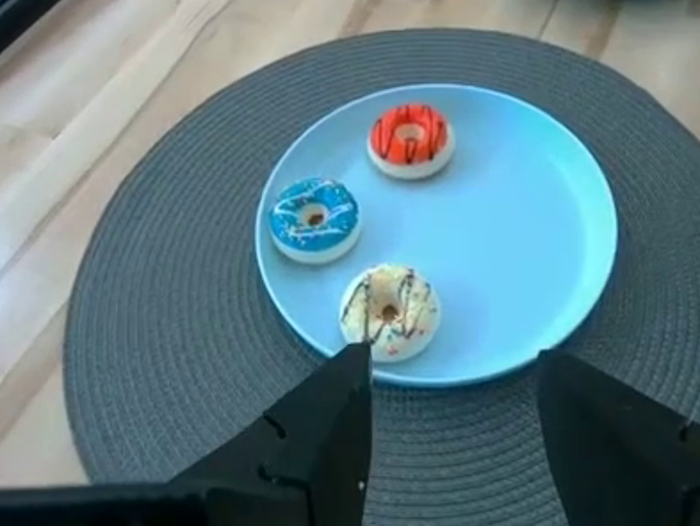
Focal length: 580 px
> Which half of the picture (right or left) would you mask so that the part of the light-blue plate @ (501, 229) disappears?
right
> Would the centre of the photo get closer to the light-blue plate @ (501, 229) if the light-blue plate @ (501, 229) were nudged slightly rightward?
no
